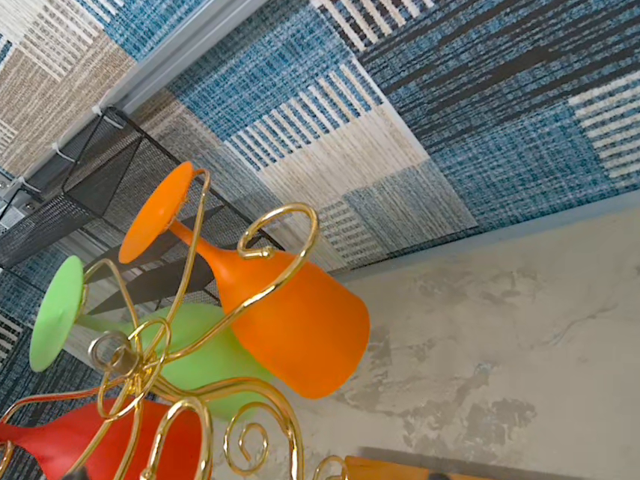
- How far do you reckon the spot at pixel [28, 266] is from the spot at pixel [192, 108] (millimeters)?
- Approximately 452 millimeters.
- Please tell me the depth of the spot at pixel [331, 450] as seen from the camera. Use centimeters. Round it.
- Approximately 58 centimeters.
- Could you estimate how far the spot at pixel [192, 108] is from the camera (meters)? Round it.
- 0.61 meters or so.
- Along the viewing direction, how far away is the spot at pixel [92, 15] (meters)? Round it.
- Its depth is about 0.52 meters.
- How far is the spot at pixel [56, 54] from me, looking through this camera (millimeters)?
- 577 millimeters from the camera.
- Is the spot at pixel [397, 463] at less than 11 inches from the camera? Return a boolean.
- False
